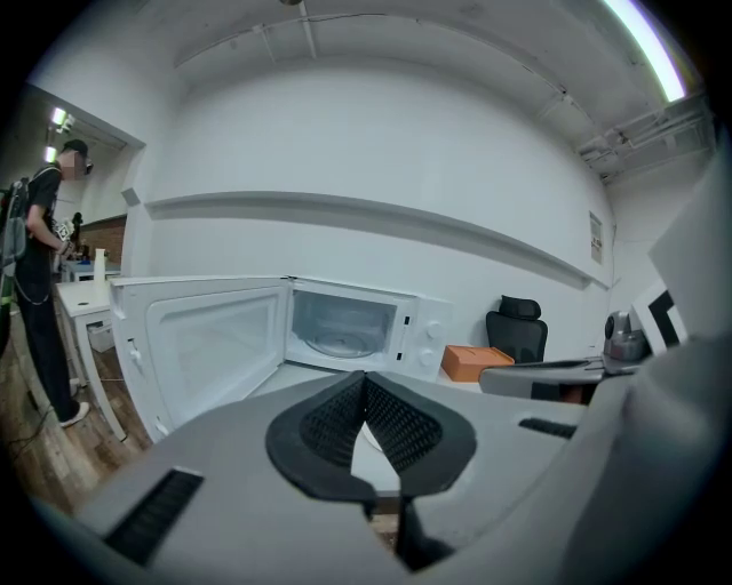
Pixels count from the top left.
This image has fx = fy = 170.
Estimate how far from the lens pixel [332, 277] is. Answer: About 1.155 m.
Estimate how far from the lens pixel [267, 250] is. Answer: About 1.126 m.
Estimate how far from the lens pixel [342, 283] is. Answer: About 0.436 m.
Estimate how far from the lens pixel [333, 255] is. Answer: About 1.143 m.
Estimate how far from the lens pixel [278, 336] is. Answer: About 0.408 m.
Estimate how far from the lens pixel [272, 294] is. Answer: About 0.361 m.
